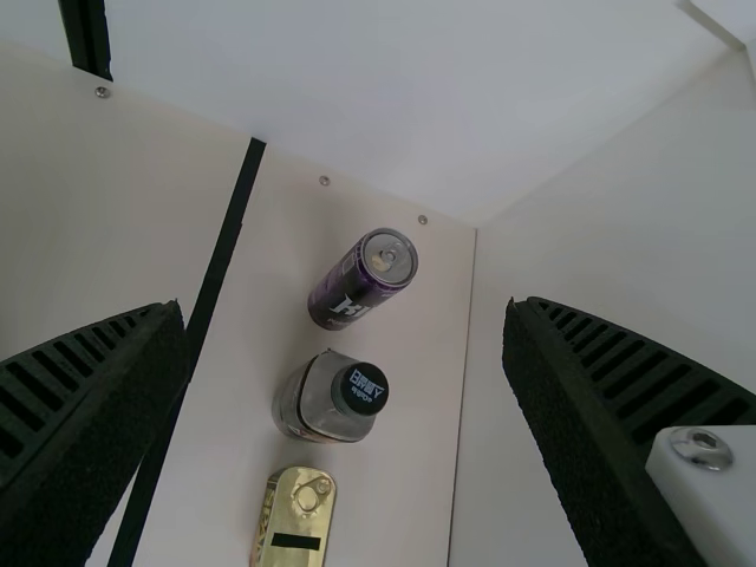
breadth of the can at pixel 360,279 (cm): 5.4
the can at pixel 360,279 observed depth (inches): 15.5
